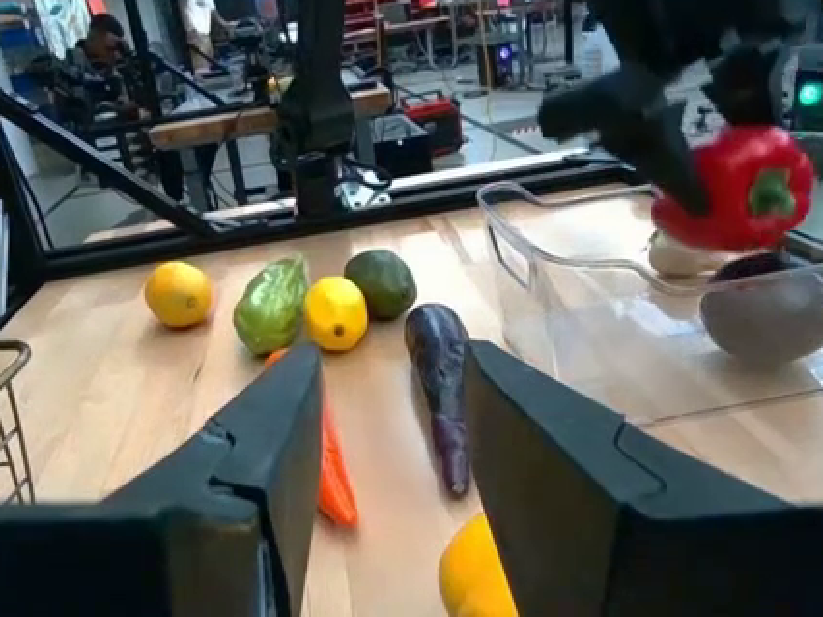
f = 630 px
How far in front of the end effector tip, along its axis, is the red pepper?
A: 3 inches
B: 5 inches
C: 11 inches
C: 11 inches

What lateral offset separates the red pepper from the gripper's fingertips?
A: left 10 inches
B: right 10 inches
B: right 10 inches

